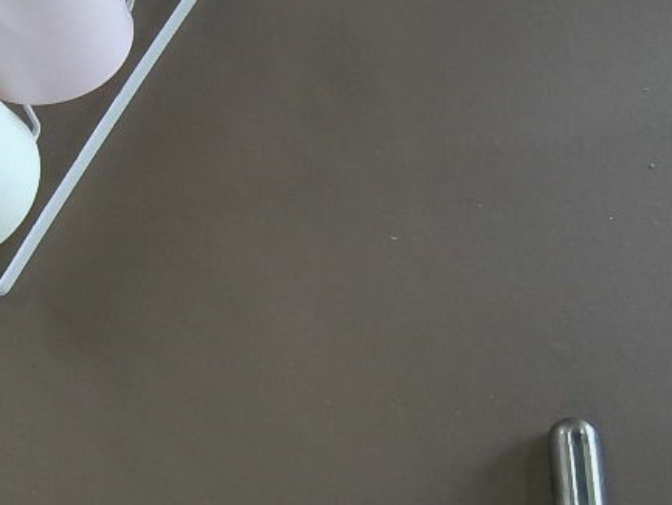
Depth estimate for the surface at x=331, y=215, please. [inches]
Estimated at 15.4 inches.
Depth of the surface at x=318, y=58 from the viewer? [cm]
Estimated at 41.2 centimeters.
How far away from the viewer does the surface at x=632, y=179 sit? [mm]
About 416 millimeters.
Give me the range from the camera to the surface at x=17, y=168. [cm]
Its depth is about 27.8 centimeters.
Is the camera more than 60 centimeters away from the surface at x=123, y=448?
nope
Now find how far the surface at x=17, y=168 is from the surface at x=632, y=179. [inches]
My estimate is 12.7 inches.
